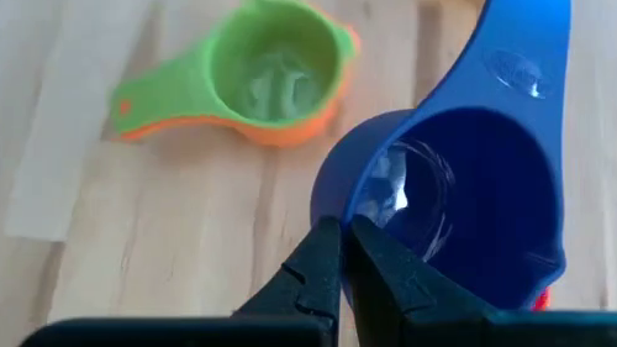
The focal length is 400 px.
<question>What distance is the handle at (521, 15) from the camera at?</question>
<answer>4.5 in</answer>
<question>What is the Euclidean distance between pixel (61, 177) and the handle at (521, 15)?</question>
<answer>11.2 in</answer>
<question>farther from camera: pixel (302, 157) than pixel (122, 90)? (yes/no)</question>
<answer>Yes</answer>
<question>Estimate the distance between the camera and pixel (69, 42).</question>
<answer>11.5 in</answer>
<question>Can you tell how far pixel (230, 138) is from the camera?</question>
<answer>10.9 in</answer>
